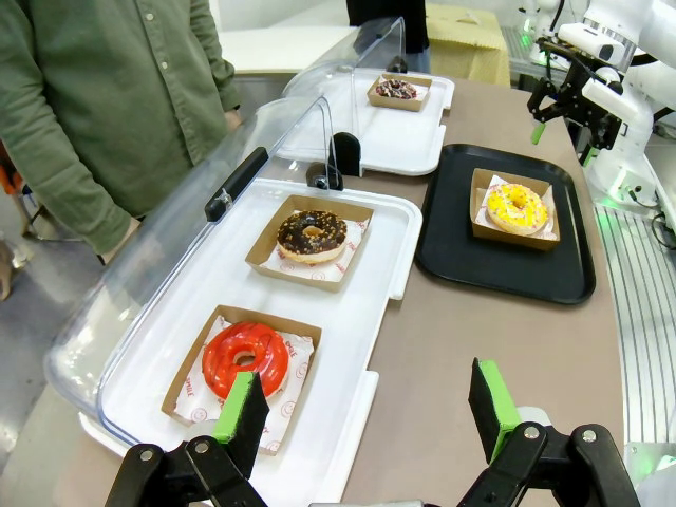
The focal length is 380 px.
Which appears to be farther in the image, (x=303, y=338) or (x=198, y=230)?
(x=303, y=338)

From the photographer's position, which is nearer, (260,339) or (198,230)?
(198,230)

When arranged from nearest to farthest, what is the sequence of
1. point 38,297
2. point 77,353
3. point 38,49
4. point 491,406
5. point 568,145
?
point 491,406, point 77,353, point 38,49, point 568,145, point 38,297

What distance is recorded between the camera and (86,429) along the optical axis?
0.342 metres

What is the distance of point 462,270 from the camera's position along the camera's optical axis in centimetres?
48.8

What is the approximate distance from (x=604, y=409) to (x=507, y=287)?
20.2cm

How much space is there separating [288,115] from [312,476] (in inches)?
14.60

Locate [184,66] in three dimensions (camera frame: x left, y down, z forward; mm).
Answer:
(269, -339, 575)

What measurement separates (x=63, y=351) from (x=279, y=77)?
42.12 inches

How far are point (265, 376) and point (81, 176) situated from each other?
43.8 cm

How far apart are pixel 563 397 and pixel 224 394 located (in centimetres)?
36.3

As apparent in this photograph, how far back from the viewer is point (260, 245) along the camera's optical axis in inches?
19.65

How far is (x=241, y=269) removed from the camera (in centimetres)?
50.4

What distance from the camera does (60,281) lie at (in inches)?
66.17

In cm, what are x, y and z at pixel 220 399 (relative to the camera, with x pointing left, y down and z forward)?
(12.1, 14.5, 36.5)

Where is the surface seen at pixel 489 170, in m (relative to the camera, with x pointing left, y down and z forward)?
(-0.250, -0.146, 0.587)

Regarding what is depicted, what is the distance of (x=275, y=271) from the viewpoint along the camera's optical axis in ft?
1.542

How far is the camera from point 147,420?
0.359m

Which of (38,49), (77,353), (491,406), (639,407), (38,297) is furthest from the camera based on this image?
(38,297)

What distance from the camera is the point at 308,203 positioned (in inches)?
21.97

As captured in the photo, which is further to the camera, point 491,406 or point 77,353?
point 77,353

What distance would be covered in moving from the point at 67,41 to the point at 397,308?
604 millimetres

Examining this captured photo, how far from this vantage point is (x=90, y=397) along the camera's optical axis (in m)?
0.225
